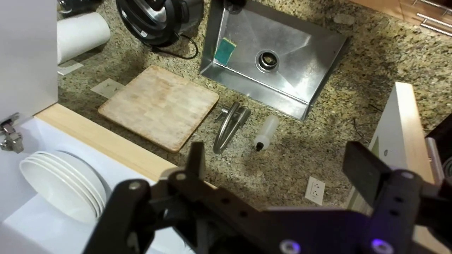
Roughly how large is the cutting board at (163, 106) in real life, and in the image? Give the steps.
Real size ≈ 37.2 cm
Edge pixels: (125, 86), (198, 125)
Apparent size = √((198 − 125)² + (125 − 86)²) = 83 px
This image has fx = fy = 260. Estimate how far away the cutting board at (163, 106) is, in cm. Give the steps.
Distance = focal length × real size / apparent size = 260 × 37.2 / 83 = 116.5 cm
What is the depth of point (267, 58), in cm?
118.6
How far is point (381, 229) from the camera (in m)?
0.075
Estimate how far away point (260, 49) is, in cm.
117.6
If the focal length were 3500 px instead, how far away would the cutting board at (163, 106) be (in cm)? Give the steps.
Distance = focal length × real size / apparent size = 3500 × 37.2 / 83 = 1568.7 cm
